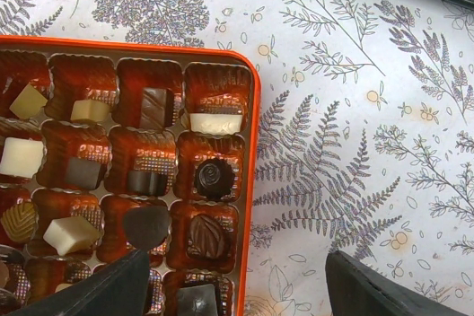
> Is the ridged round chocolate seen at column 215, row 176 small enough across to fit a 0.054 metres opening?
yes
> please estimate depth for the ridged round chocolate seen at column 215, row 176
around 0.266 metres
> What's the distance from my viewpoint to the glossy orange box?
around 0.258 metres
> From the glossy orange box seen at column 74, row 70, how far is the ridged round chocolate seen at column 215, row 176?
around 0.117 metres
